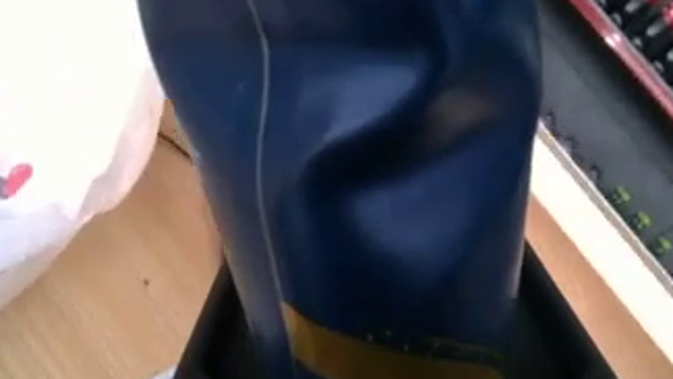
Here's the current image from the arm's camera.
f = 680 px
[INFO] larger camera distance the spot at (71, 272) or the spot at (191, 216): the spot at (191, 216)
[INFO] the spot at (630, 121) vs the spot at (119, 359) farther: the spot at (630, 121)
[INFO] point-to-point distance the spot at (191, 216)–the spot at (75, 1): 146 millimeters
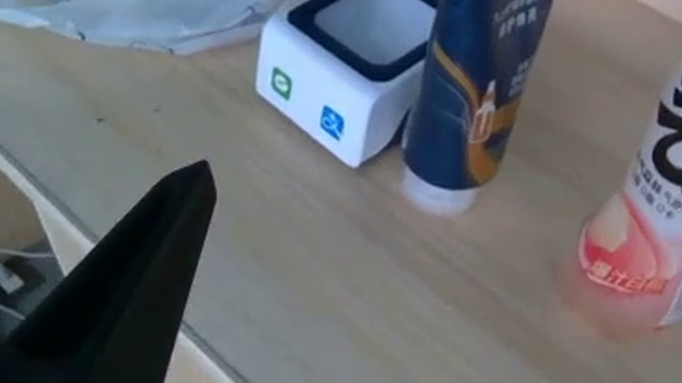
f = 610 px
[INFO] larger camera distance the spot at (121, 98) or the spot at (130, 272): the spot at (121, 98)
[INFO] the spot at (304, 352) vs the spot at (123, 26) farther: the spot at (123, 26)
[INFO] point-to-point distance the spot at (121, 98)–the spot at (130, 272): 342 millimeters
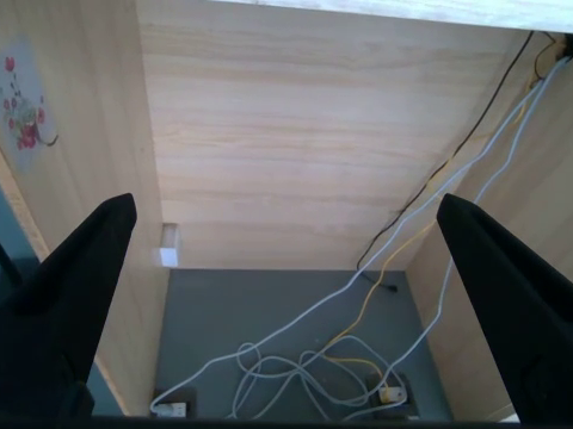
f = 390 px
[INFO] larger camera distance the spot at (386, 62) or the spot at (238, 304): the spot at (238, 304)
[INFO] the spot at (116, 63) vs the spot at (245, 306) farther: the spot at (245, 306)
[INFO] point-to-point distance the spot at (386, 62)–the spot at (301, 398): 755 millimeters
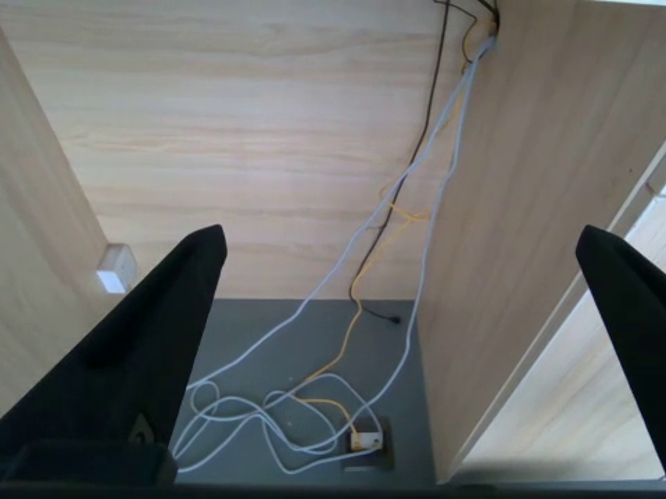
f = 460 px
[INFO] larger camera distance the spot at (443, 144) or the spot at (293, 254): the spot at (293, 254)
[INFO] the spot at (572, 169) vs the spot at (24, 331) farther: the spot at (24, 331)
[INFO] point-to-point distance the spot at (369, 455)–the spot at (189, 54): 807 millimeters
